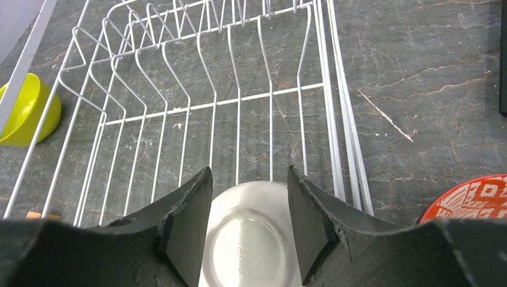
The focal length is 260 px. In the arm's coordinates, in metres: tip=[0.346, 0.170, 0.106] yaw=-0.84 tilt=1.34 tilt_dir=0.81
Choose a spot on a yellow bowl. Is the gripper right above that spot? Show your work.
Yellow bowl: pixel (16, 137)
Going straight down, the gripper lands at: (284, 205)
Gap right in the image ≈ -0.349 m
Gap up in the image ≈ 0.107 m
Image right, in the arm's axes = (cos(yaw), sin(yaw)) = (cos(-0.84), sin(-0.84)) = (0.667, -0.745)
Image up, in the arm's axes = (-sin(yaw), cos(yaw)) = (0.745, 0.667)
Move = gap right * image right + gap up * image up = -0.349 * (0.667, -0.745) + 0.107 * (0.745, 0.667) = (-0.153, 0.331) m
Goal = tip + move = (0.346, 0.170) + (-0.153, 0.331) = (0.193, 0.501) m
Distance to move = sqrt((-0.153)^2 + 0.331^2) = 0.365 m
Lined up (within 0.02 m)? 0.365 >= 0.02, so no
